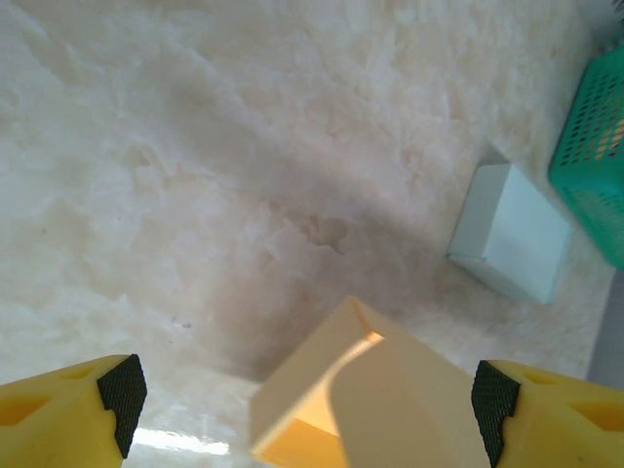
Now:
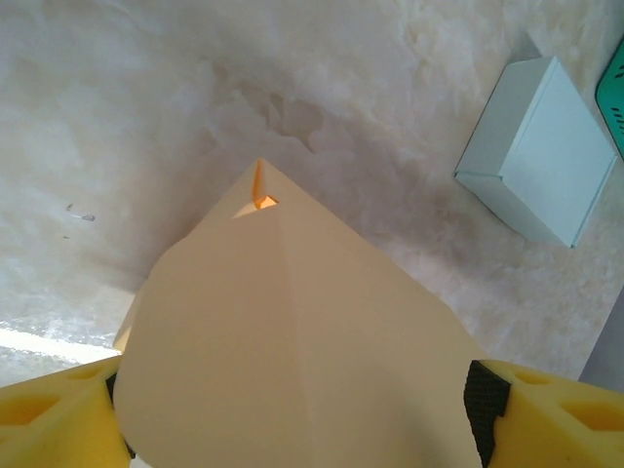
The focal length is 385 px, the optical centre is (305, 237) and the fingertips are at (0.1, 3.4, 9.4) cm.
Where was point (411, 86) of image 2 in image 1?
[408, 194]
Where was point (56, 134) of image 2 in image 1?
[167, 268]
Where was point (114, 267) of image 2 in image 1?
[203, 362]
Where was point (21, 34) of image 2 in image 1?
[149, 203]
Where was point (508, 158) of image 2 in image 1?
[488, 244]
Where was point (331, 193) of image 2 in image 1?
[357, 283]
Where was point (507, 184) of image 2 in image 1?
[490, 263]
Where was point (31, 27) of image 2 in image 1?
[155, 198]
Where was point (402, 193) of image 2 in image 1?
[408, 276]
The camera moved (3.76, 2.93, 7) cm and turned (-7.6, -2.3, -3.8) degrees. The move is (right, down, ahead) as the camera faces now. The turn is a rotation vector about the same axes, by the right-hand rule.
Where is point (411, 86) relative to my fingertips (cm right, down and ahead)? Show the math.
Match in image 1: (408, 194)
Lens distortion: small
Corrected for the turn = (408, 194) rotated by (7.6, 2.3, 3.8) degrees = (432, 148)
Shift in y = 148 − 86 = 62 px
Pixels from centre = 148 − 237 = -89 px
Depth = (focal length × move down − pixels from centre × move ahead) / shift = (385 × 2.93 − (-89) × 7) / 62 = (1128.05 − (-623)) / 62 = 1751.05 / 62 = 28.2 cm
Right of the camera = (x − centre x) × depth / focal length = (411 − 305) × 28.2 / 385 = 7.8 cm
Down from the camera = (y − centre y) × depth / focal length = (86 − 237) × 28.2 / 385 = -11.1 cm
Offset = (right, down, depth) − fingertips = (7.8, -11.1, 28.2) − (0.1, 3.4, 9.4) = (7.7, -14.5, 18.8) cm
Would the fingertips close on that exact spot? no
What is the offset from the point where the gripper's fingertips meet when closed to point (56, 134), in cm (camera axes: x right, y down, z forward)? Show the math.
Match in image 1: (167, 268)
Lens distortion: small
Corrected for the turn = (167, 268) rotated by (7.6, 2.3, 3.8) degrees = (184, 208)
Shift in x = 184 − 56 = 128 px
Pixels from centre = 184 − 305 = -121 px
Depth = (focal length × move right − pixels from centre × move ahead) / shift = (385 × 3.76 − (-121) × 7) / 128 = (1447.6 − (-847)) / 128 = 2294.6 / 128 = 17.9 cm
Right of the camera ≈ -11.7 cm
Down from the camera ≈ -4.9 cm
Offset = (right, down, depth) − fingertips = (-11.7, -4.9, 17.9) − (0.1, 3.4, 9.4) = (-11.8, -8.3, 8.5) cm
Would the fingertips close on that exact spot? no
